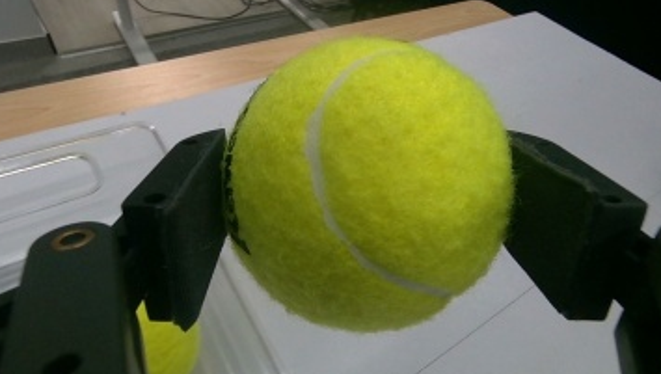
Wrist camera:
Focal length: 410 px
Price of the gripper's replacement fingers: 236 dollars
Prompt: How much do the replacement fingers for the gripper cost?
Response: The replacement fingers cost 236 dollars.

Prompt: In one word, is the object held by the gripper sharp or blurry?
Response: Sharp

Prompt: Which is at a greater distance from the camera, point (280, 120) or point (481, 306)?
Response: Point (481, 306)

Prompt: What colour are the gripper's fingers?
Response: The gripper's fingers are black.

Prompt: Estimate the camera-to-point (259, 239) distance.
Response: Approximately 8.8 cm

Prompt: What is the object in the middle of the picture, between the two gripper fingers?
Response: A tennis ball

